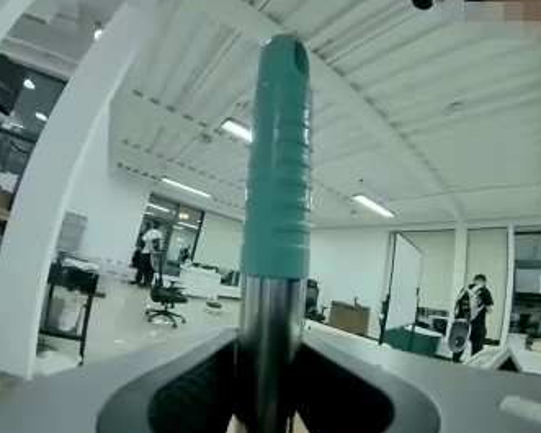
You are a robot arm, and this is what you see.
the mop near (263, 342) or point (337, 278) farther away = Point (337, 278).
